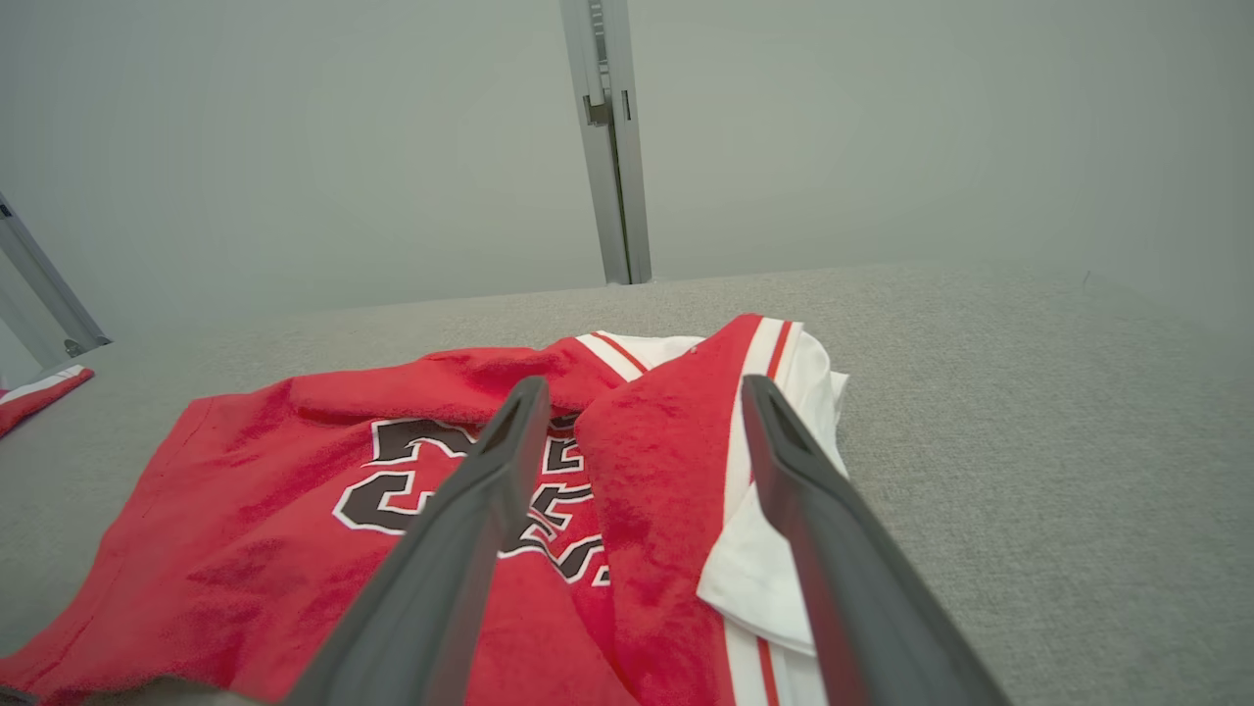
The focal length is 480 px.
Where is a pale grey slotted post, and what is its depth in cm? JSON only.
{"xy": [629, 243], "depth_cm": 71.9}
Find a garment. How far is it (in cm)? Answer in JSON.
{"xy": [294, 474], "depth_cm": 25.1}
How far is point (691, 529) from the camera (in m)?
0.17
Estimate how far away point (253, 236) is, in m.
0.75
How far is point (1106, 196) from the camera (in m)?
0.62
